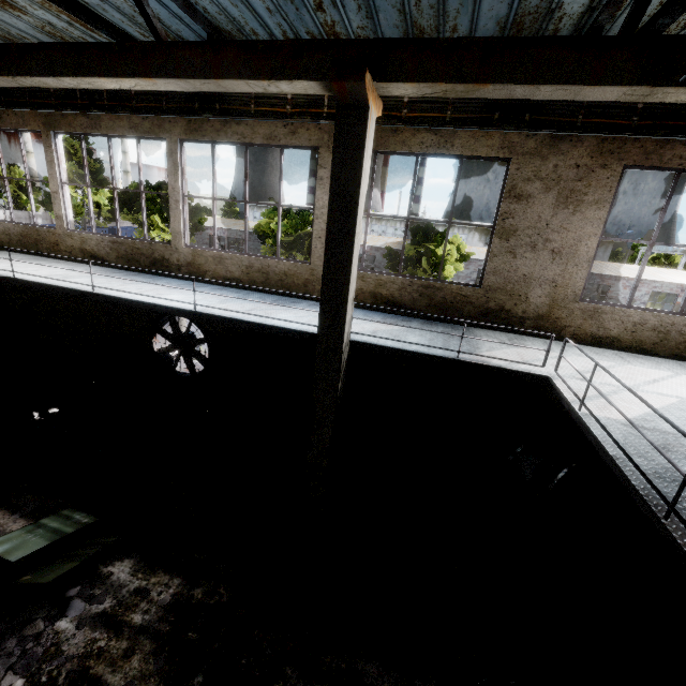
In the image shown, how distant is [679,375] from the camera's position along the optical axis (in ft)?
20.4

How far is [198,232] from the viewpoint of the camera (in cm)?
3294

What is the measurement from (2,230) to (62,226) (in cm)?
256

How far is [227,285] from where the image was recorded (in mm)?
9406

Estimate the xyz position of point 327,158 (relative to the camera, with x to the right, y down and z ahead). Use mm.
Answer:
(-353, -4201, 7793)

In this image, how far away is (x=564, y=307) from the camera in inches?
291

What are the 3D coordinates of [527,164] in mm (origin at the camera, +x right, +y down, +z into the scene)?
(3689, -3561, 6844)

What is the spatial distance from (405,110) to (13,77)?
7.07m

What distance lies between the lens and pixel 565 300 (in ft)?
24.2

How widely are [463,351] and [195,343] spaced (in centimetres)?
770

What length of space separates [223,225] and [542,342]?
32.3 meters

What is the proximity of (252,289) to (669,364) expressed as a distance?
30.9ft

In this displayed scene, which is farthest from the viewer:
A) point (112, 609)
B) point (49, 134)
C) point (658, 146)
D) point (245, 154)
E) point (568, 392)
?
point (49, 134)

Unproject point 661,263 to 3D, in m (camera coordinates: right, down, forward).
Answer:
(72.34, -18.12, 77.81)

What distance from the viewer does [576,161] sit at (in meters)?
6.63

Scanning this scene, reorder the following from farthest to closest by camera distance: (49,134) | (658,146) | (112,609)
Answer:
(49,134)
(658,146)
(112,609)

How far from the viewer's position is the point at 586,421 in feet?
13.6

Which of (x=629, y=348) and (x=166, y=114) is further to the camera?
(x=166, y=114)

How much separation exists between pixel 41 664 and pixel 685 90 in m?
10.7

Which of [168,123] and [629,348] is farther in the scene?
[168,123]

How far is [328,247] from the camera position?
5.27 m

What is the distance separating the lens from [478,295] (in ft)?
25.6

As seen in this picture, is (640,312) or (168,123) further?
(168,123)
